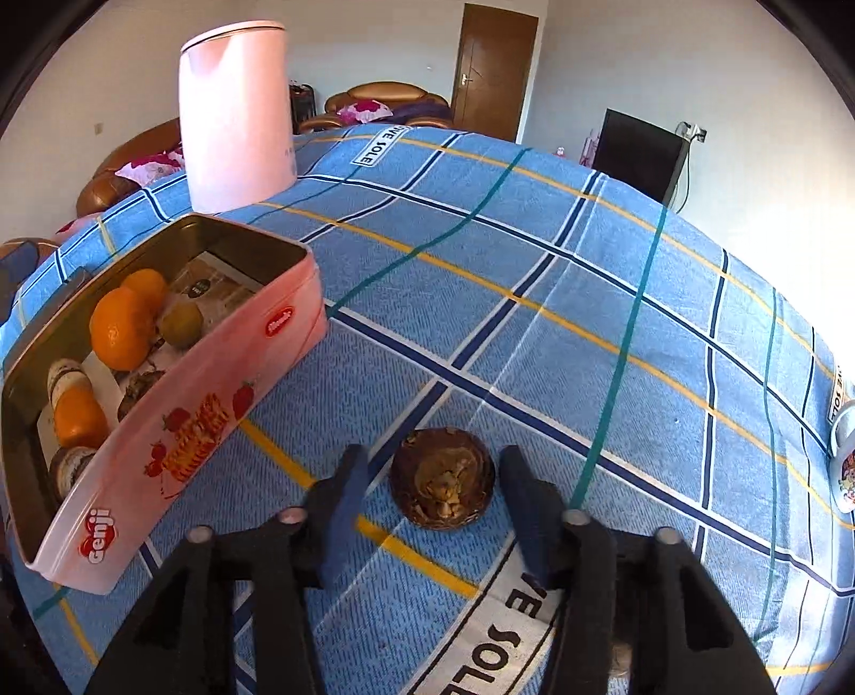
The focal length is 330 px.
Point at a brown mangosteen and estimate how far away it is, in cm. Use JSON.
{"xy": [443, 485], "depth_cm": 10.0}
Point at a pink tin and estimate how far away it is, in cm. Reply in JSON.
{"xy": [203, 406], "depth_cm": 10.5}
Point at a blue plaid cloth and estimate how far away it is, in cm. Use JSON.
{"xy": [534, 267], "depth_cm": 22.8}
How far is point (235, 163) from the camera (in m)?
0.243
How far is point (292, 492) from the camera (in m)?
0.112
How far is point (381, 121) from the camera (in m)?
2.476
